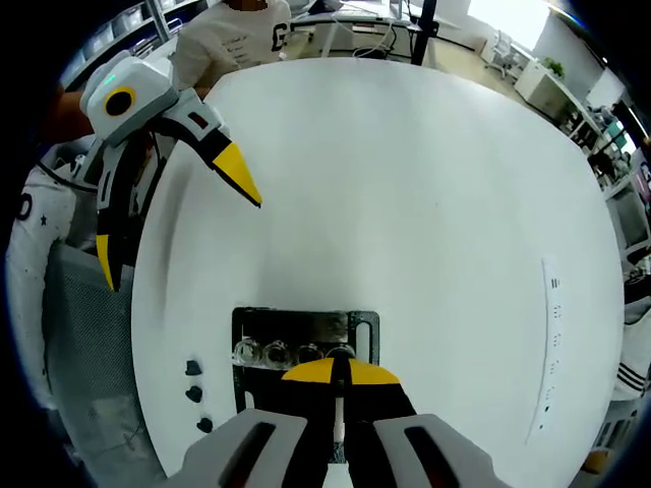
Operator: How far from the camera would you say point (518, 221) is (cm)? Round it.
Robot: It's roughly 22 centimetres from the lens.
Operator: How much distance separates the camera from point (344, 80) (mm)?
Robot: Roughly 289 millimetres.
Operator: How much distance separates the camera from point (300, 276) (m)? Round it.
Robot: I'd say 0.20 metres.
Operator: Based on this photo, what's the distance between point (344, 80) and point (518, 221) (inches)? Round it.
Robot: Looks like 14 inches.
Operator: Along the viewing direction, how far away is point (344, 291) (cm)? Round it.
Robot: Somewhere near 20 centimetres.
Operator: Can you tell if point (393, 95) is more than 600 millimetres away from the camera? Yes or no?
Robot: No
